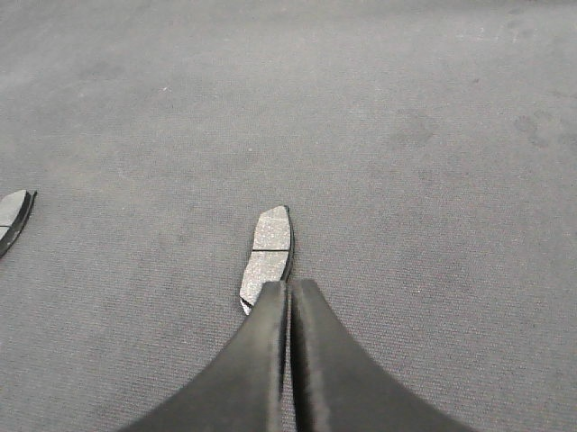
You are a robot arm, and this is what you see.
Q1. Can you see whether pixel (499, 382) or pixel (290, 236) is farther from the camera?
A1. pixel (290, 236)

Q2. Looking at this photo, what's the depth of pixel (380, 163)?
A2. 42.5 cm

Q3. So how far away from us is pixel (461, 417) in this picture?
A3. 27.8 cm

Q4. Estimate how far from the lens pixel (354, 111) is.
A4. 48.3 cm

Q5. If I drew a straight line from pixel (354, 111) to pixel (380, 163), how long would it be?
A5. 8.6 cm

